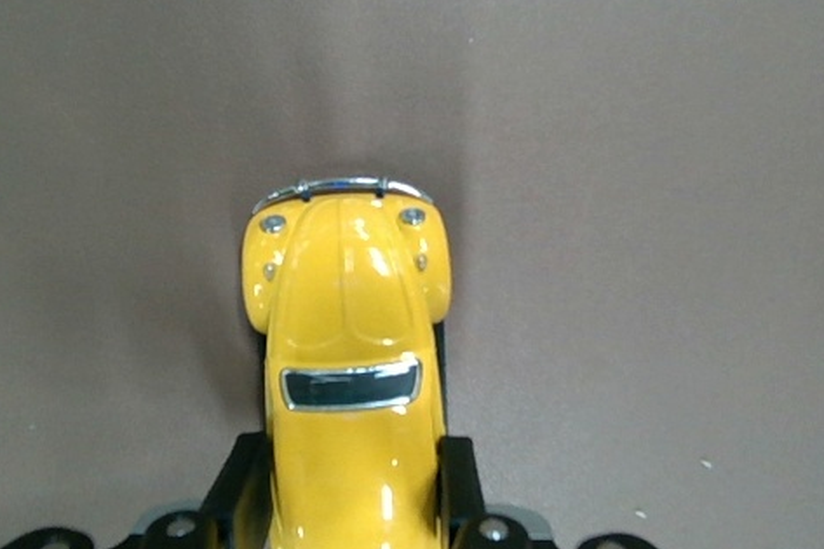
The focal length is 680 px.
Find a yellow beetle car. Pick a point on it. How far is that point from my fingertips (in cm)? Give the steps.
Where the fingertips would meet: pixel (358, 474), depth ≈ 16.4 cm
Yellow beetle car: pixel (352, 394), depth ≈ 13.4 cm
Ahead = object depth − fingertip depth = 13.4 − 16.4 = -3.0 cm
Right of the fingertips ≈ 0.1 cm
Down from the fingertips ≈ -2.7 cm
Straight-line distance = √(ahead² + right² + down²) = √((-3.0)² + 0.1² + (-2.7)²) = 4.0 cm
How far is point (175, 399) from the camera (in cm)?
16.5
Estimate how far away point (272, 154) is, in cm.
15.8
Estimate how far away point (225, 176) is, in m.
0.158
